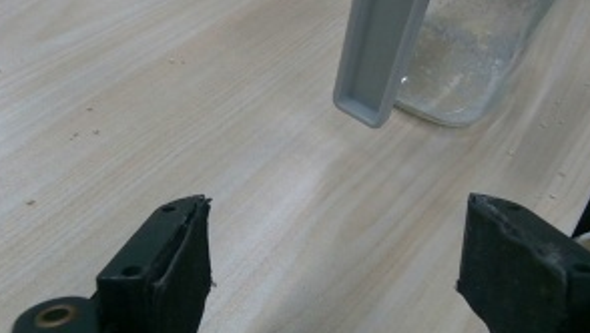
**Between the jar at 470,43 and the surface at 245,59, which is further from where the shot was taken?
a) the surface at 245,59
b) the jar at 470,43**
a) the surface at 245,59

**camera to the surface at 85,221 longer than camera to the surface at 279,149?
a) Yes
b) No**
b) No

**Looking at this photo, what's the depth of the surface at 398,133?
a) 11.9 centimeters
b) 18.9 centimeters**
b) 18.9 centimeters

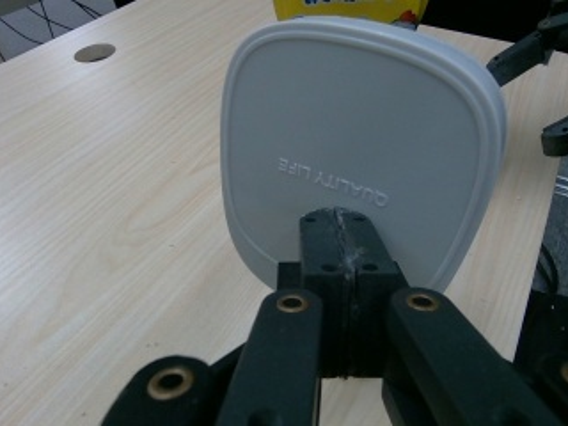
**Between the surface at 36,169 and the grey lid at 361,134, which is further from where the shot was taken?
a) the surface at 36,169
b) the grey lid at 361,134**
a) the surface at 36,169

**camera to the surface at 334,393 longer than camera to the surface at 176,189?
a) Yes
b) No**
b) No

**Looking at this photo, what's the depth of the surface at 236,89?
a) 12.0 centimeters
b) 57.6 centimeters
c) 26.3 centimeters**
a) 12.0 centimeters

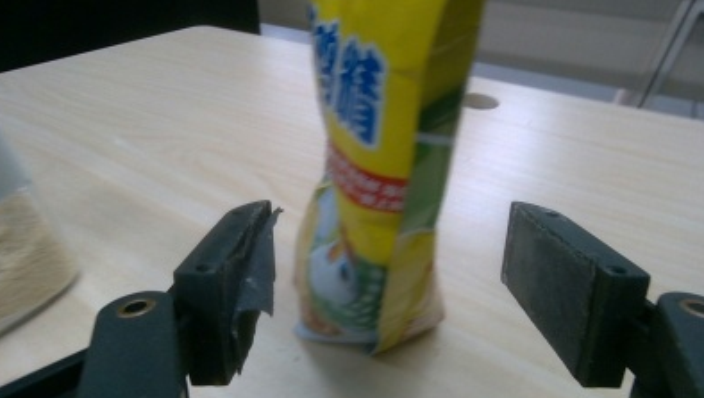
**Between the pouch at 383,191 and the surface at 445,311, which is further from where the shot was taken?
a) the surface at 445,311
b) the pouch at 383,191**
a) the surface at 445,311

**camera to the surface at 36,195 longer than camera to the surface at 43,81?
a) No
b) Yes**
a) No

**Looking at this photo, what's the depth of the surface at 308,111?
a) 22.3 centimeters
b) 79.7 centimeters
c) 11.8 centimeters
d) 42.2 centimeters**
d) 42.2 centimeters

